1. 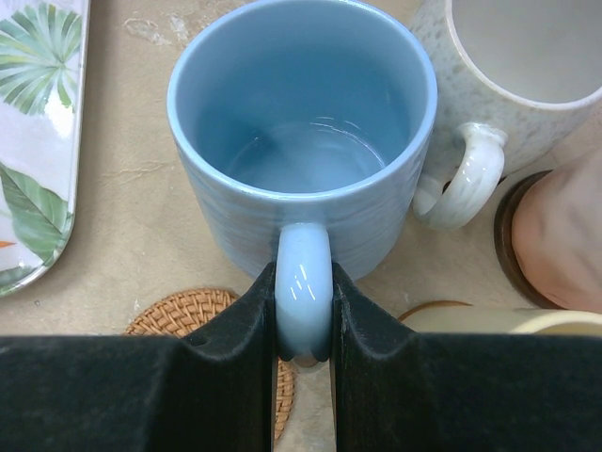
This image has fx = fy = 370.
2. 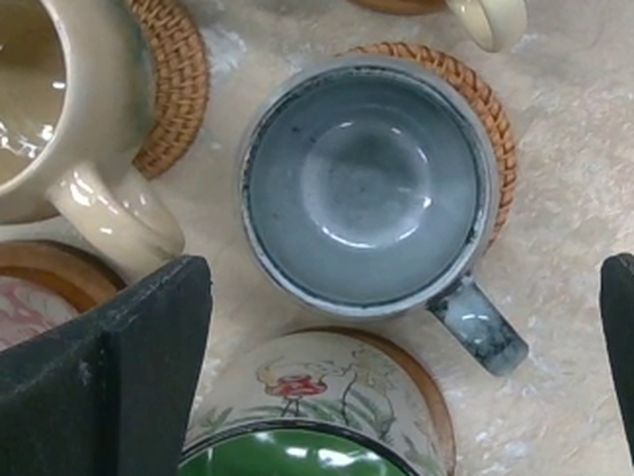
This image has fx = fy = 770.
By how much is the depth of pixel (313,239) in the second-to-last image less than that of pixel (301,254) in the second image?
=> 0.176 metres
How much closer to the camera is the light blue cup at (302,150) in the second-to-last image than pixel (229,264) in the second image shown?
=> 0.151 metres
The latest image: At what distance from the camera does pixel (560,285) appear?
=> around 0.333 metres
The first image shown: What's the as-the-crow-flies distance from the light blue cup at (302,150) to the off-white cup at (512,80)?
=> around 0.115 metres
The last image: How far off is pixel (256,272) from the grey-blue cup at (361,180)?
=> around 0.064 metres
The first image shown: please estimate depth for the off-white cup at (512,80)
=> around 0.191 metres
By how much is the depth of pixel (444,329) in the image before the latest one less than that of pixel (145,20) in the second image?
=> 0.178 metres
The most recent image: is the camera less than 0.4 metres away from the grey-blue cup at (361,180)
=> yep
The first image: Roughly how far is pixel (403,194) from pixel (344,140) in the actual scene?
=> around 0.077 metres
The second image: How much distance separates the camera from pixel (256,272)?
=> around 0.343 metres
